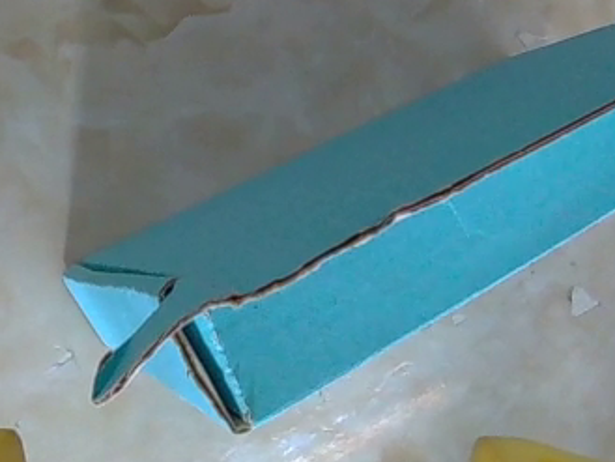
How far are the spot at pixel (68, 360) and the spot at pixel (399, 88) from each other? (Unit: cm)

approx. 16.1 cm

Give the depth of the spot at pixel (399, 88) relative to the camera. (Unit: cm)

approx. 29.3 cm

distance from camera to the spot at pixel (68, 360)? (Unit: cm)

approx. 23.6 cm

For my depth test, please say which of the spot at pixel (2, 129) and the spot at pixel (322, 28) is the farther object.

the spot at pixel (322, 28)

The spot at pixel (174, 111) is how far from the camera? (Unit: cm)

approx. 25.4 cm

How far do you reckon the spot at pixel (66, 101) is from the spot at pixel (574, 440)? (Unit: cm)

approx. 24.8 cm

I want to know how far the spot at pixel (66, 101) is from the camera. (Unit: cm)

approx. 23.8 cm

